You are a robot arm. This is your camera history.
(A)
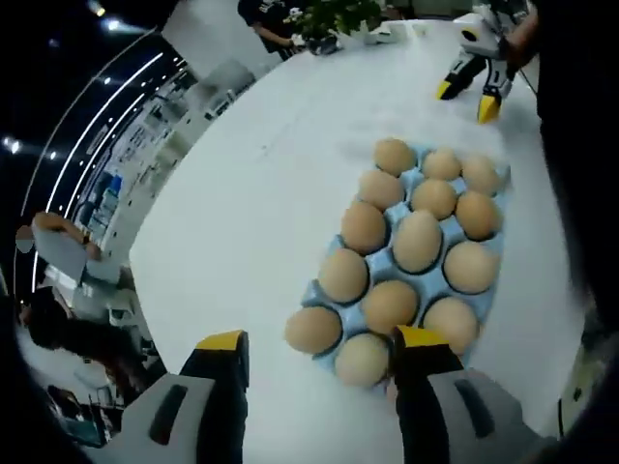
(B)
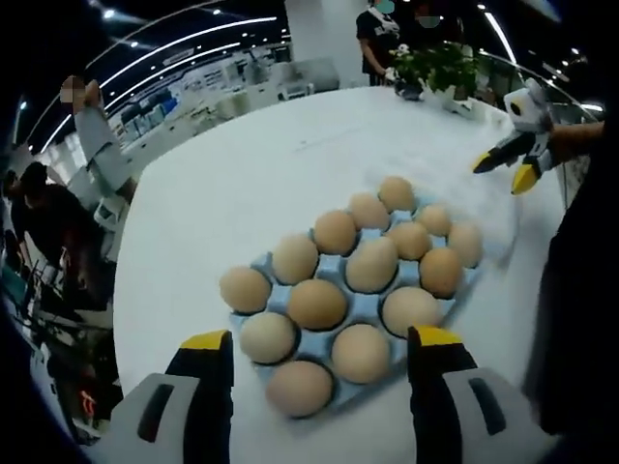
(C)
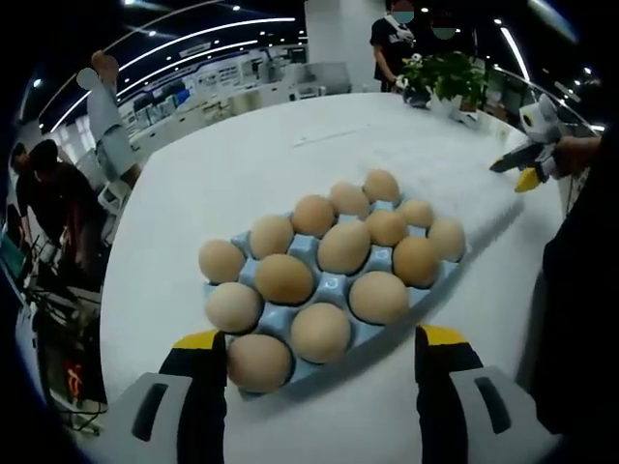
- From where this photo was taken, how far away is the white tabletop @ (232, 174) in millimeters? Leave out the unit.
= 366
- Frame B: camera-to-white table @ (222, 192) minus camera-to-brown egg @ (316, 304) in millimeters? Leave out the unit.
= 211
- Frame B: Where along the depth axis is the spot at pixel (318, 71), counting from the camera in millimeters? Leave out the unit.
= 2031
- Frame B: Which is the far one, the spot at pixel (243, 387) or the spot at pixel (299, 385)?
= spot at pixel (243, 387)
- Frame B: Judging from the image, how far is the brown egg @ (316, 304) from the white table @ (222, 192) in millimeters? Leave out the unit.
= 301
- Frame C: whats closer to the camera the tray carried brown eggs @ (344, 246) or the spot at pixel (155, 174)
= tray carried brown eggs @ (344, 246)
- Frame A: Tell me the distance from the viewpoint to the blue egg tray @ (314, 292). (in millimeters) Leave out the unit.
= 172
